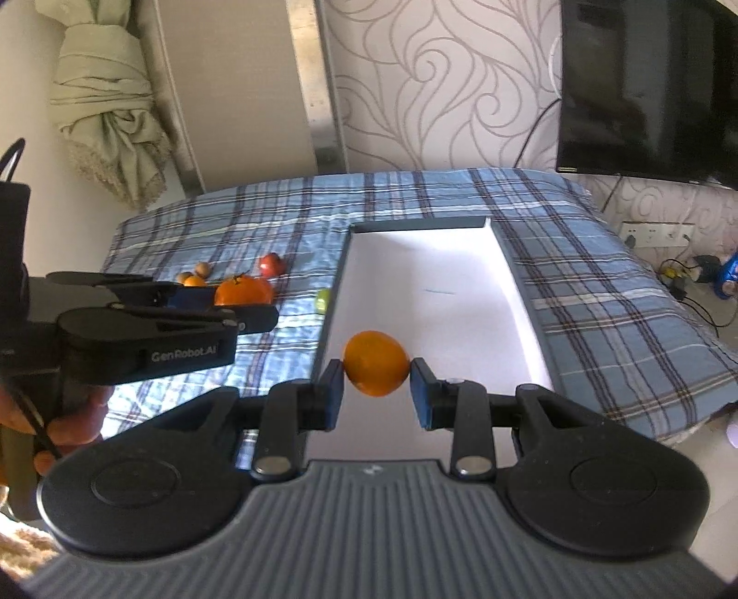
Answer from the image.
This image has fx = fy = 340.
* **the smaller smooth orange fruit at x=377, y=363 physical width:** 26 millimetres
